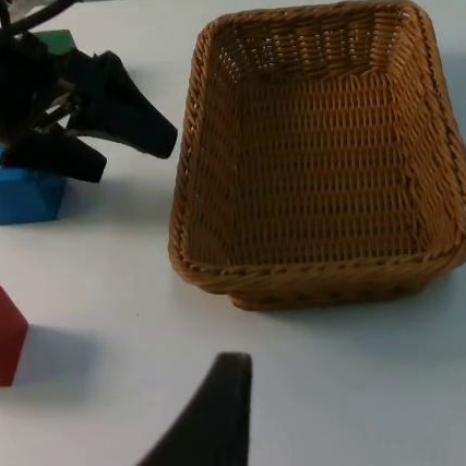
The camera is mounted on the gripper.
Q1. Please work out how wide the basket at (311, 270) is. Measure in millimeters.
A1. roughly 197 millimeters

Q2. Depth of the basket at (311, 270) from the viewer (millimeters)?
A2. roughly 400 millimeters

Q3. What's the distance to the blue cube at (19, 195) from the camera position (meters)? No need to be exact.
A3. roughly 0.52 meters

